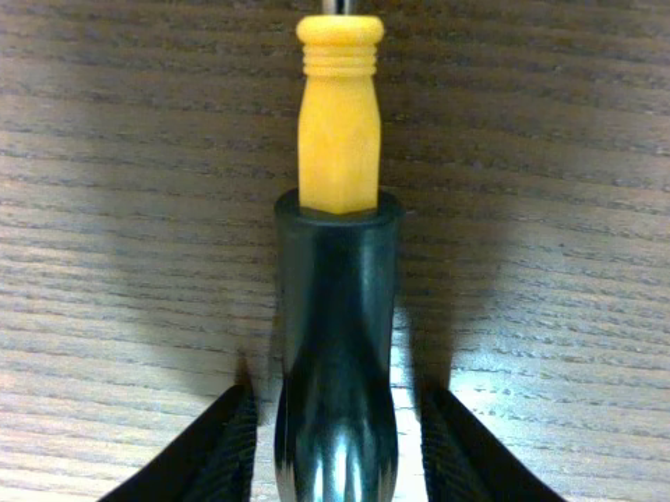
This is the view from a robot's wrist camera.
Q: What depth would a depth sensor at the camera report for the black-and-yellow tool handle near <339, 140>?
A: 6.1 cm.
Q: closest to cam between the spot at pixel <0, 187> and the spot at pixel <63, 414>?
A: The spot at pixel <0, 187>.
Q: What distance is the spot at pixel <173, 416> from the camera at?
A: 9.9 cm.
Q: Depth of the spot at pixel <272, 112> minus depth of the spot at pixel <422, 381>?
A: -2.1 cm.
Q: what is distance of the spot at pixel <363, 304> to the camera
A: 6.7 cm.
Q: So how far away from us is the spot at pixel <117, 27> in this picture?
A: 6.5 cm.
